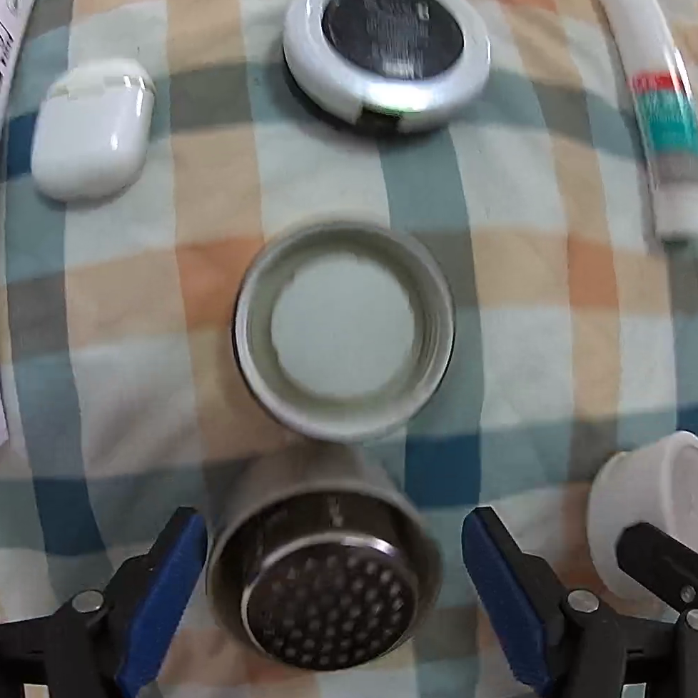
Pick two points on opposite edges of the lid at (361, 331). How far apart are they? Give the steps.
Actual size ≈ 7.1 cm
Edge pixels: (234, 331), (453, 331)
Apparent size = 453 − 234 = 219 px
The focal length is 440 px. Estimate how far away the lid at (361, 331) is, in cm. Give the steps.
Depth = focal length × actual size ÷ apparent size = 440 × 7.1 ÷ 219 = 14.3 cm
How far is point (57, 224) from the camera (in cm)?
13.2
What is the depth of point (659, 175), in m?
0.155
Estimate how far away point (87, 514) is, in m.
0.148
